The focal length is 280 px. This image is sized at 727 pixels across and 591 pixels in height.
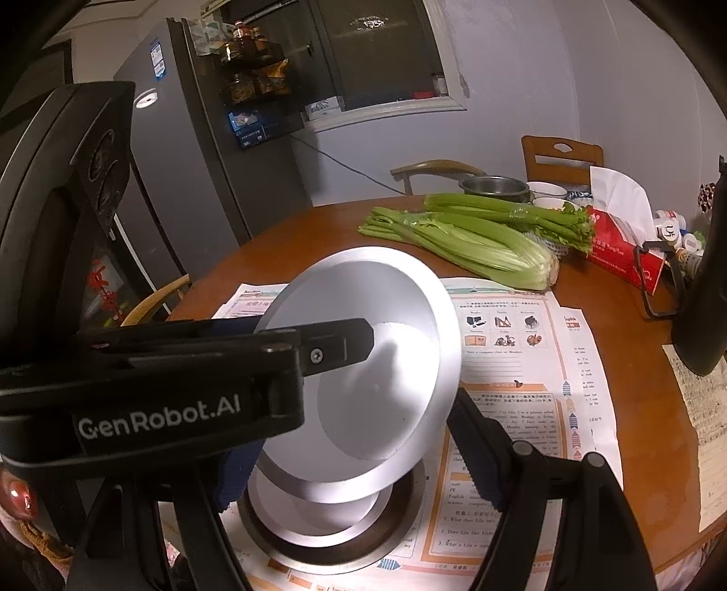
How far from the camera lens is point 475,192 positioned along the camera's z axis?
19.36 inches

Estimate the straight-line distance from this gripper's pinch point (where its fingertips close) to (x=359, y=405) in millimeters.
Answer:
11

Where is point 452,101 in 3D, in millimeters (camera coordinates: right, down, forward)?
(431, -1017, 964)

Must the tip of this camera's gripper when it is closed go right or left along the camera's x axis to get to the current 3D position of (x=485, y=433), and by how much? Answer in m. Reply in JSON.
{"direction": "right", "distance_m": 0.039}

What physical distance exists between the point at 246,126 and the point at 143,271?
111.6cm

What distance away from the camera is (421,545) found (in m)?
0.153

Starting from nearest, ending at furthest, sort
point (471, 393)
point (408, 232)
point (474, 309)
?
point (471, 393), point (474, 309), point (408, 232)

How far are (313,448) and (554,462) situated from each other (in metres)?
0.103

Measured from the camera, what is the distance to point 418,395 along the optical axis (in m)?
0.125

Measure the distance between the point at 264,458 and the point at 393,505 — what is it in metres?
0.102

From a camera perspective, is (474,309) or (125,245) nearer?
(474,309)

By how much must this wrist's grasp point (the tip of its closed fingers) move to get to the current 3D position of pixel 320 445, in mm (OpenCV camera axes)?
(-21, 26, -4)

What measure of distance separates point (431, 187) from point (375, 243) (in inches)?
38.75

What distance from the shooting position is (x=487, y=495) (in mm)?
66

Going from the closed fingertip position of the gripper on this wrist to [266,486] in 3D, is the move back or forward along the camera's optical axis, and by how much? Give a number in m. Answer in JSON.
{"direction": "forward", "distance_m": 0.038}

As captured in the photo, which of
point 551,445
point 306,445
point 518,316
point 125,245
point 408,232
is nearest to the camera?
point 306,445

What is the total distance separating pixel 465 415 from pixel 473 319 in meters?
0.253

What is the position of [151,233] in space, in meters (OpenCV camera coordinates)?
(-1.069, -0.429, 1.086)

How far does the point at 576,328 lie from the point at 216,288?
646 millimetres

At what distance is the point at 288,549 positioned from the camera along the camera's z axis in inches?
5.25

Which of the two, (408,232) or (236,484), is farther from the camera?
(408,232)

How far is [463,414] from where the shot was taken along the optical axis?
91mm

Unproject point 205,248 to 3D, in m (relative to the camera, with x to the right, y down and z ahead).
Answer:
(-0.679, -0.302, 1.056)

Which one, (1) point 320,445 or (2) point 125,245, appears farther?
(2) point 125,245

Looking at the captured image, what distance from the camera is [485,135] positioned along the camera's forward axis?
1034mm

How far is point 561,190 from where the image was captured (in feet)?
1.537

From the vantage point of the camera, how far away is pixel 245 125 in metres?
0.861
